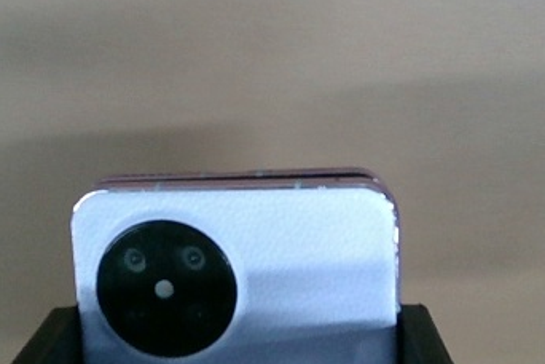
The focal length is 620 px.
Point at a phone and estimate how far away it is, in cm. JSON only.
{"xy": [239, 304], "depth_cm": 13.5}
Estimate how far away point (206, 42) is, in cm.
24.2
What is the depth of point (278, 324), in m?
0.135
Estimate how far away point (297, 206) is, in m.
0.133
